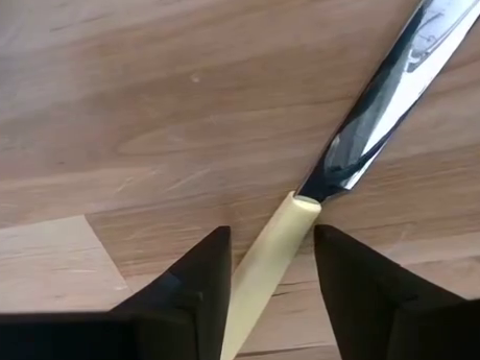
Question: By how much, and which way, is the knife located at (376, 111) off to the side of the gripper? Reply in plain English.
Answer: The TCP must translate sideways to align with the knife located at (376, 111), by 0.026 meters right.

